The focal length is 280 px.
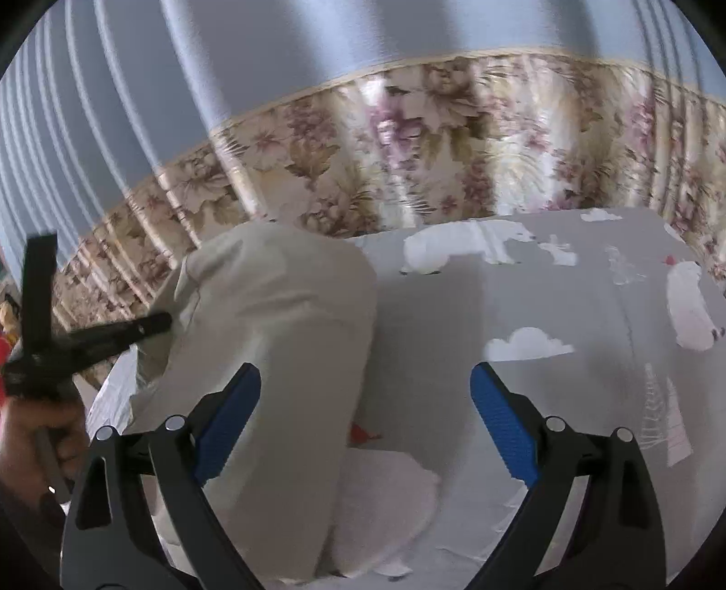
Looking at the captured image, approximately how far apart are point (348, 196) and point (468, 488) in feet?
1.652

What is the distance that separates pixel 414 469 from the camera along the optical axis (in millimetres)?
171

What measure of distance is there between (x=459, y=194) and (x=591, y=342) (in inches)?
13.82

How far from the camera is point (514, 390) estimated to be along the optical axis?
0.188 meters

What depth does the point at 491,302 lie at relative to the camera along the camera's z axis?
0.850ft

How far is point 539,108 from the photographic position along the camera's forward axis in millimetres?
285

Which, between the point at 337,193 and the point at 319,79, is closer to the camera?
the point at 319,79

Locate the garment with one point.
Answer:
(280,327)

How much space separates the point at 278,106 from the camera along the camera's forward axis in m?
0.363

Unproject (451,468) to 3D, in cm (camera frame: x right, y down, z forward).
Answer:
(6.2, 12.1, 16.2)

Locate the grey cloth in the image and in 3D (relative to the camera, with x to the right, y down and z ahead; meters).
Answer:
[567,295], at (0.207, 0.001, 0.230)

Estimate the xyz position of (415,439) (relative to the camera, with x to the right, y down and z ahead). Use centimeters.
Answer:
(4.0, 10.8, 18.9)

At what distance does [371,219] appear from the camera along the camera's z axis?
21.80 inches

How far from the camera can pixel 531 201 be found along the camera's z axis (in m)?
0.408

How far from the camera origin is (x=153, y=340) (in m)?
0.205

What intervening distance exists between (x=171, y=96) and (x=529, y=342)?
665 millimetres

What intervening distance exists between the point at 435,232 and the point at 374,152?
0.178 metres

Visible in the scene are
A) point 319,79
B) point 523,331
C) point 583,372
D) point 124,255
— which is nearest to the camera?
point 583,372

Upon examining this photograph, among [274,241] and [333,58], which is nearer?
[274,241]
